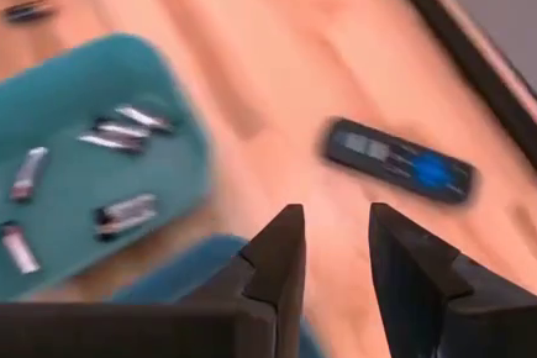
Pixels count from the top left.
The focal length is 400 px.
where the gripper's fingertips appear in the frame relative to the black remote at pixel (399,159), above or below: Below.
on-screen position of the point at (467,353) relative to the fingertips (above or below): Below.
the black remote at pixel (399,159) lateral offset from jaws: Right 7.7 cm.
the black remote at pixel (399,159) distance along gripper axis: 22.7 cm.
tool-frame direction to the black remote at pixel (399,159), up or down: Down.
